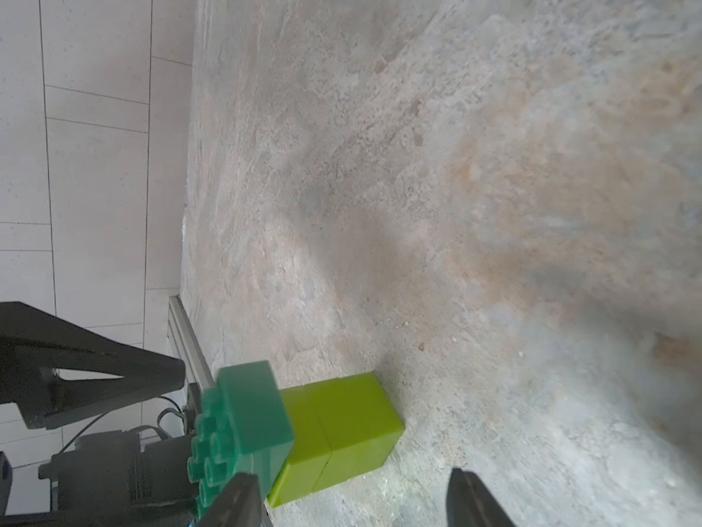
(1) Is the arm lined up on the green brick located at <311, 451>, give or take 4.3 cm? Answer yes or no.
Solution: No
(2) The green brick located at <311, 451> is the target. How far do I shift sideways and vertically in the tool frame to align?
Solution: It's 18 mm to the left and 54 mm down in the gripper's frame.
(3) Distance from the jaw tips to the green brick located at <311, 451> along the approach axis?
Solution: 54 mm or so.
